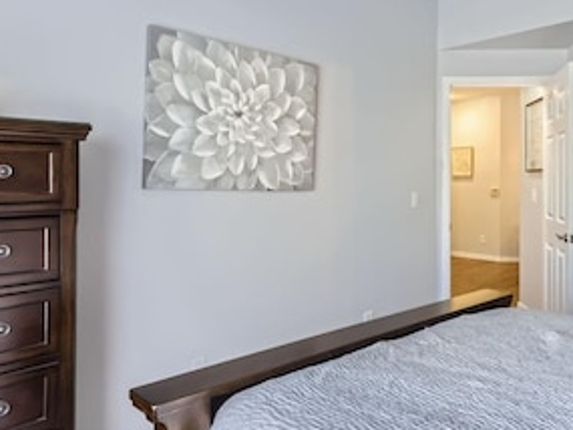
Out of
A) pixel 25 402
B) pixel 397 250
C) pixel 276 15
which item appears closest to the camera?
pixel 25 402

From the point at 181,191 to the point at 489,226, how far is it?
6332 millimetres

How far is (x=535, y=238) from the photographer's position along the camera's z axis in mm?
4213

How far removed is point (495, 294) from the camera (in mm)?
2174

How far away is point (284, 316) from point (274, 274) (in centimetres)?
25

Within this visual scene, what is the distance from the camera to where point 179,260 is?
2649 millimetres

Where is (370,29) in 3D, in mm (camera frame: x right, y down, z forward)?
(564, -1214, 3392)

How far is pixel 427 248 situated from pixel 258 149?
5.37 feet

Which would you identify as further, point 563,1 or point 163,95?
point 563,1

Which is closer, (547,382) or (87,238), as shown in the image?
(547,382)

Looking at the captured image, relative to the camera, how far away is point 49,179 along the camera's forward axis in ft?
5.87

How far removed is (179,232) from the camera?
2640 millimetres

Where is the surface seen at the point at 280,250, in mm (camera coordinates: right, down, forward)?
(-10, 185, 3027)

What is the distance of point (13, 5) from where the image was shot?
7.13 ft

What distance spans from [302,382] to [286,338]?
178 centimetres

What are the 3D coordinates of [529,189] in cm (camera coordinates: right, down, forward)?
(215, -22, 448)

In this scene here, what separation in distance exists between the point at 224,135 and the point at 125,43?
2.00 ft

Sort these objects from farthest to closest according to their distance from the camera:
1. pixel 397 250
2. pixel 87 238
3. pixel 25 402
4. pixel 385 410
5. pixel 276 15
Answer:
pixel 397 250 → pixel 276 15 → pixel 87 238 → pixel 25 402 → pixel 385 410

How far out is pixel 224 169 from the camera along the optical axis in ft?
9.04

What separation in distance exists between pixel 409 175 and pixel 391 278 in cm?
72

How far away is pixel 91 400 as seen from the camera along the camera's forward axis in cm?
242

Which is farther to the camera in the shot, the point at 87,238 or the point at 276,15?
the point at 276,15

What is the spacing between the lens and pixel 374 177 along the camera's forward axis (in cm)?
348
